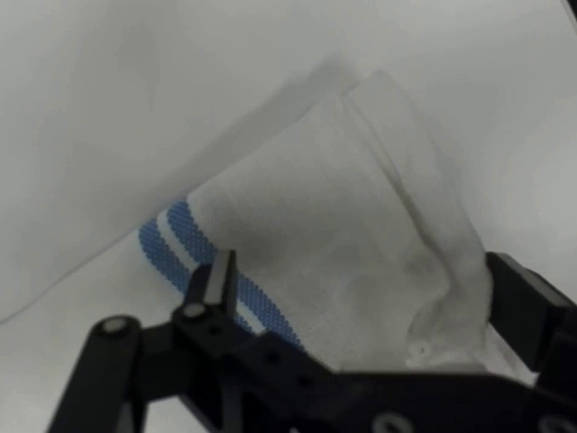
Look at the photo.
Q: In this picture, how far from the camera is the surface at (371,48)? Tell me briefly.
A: From the lens, the surface at (371,48) is about 16.5 cm away.
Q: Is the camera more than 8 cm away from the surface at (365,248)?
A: yes
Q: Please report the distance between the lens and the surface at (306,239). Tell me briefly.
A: The camera sees the surface at (306,239) at a depth of 16.5 cm.
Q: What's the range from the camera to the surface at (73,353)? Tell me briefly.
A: The surface at (73,353) has a depth from the camera of 17.8 cm.
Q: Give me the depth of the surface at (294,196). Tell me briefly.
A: The surface at (294,196) sits 16.1 cm from the camera.
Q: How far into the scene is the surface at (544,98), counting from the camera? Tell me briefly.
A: The distance between the lens and the surface at (544,98) is 16.6 cm.
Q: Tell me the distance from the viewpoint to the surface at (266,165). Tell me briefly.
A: The camera sees the surface at (266,165) at a depth of 15.9 cm.
